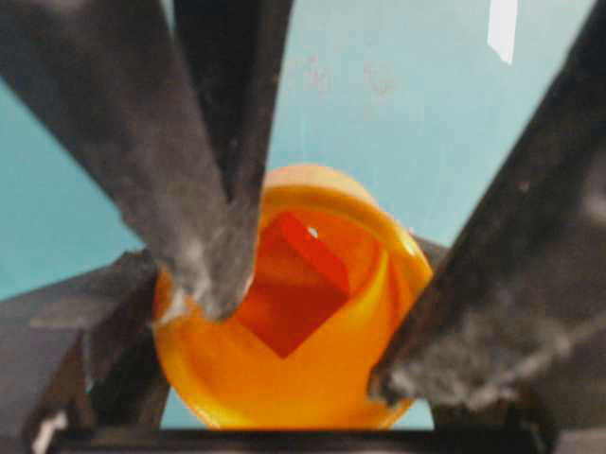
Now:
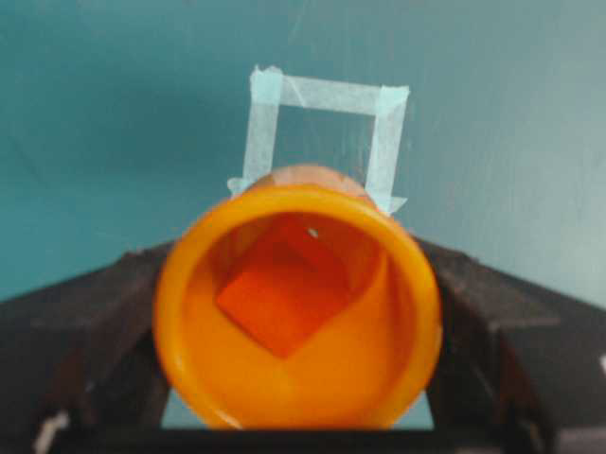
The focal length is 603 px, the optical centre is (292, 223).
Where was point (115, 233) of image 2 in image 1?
hidden
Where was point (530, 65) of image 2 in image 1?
[471, 169]
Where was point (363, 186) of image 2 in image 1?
hidden
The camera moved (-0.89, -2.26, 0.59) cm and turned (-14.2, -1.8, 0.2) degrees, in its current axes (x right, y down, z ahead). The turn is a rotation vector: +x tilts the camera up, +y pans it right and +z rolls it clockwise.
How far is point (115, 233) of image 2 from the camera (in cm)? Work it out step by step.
Same point in image 1: hidden, so can't triangulate
Depth by eye ≈ 24.4 cm
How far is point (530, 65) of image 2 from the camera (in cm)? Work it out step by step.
Same point in image 1: (471, 169)
Lens distortion: small
Without the rotation = (471, 169) rotated by (14.2, 1.8, -0.2) degrees = (502, 9)
Shift in y = 9 − 65 = -56 px
Pixels from centre = 9 − 223 = -214 px
Depth = (focal length × move down − pixels from centre × move ahead) / shift = (603 × (-2.26) − (-214) × 0.59) / (-56) = (-1362.78 − (-126.26)) / (-56) = -1236.52 / (-56) = 22.1 cm
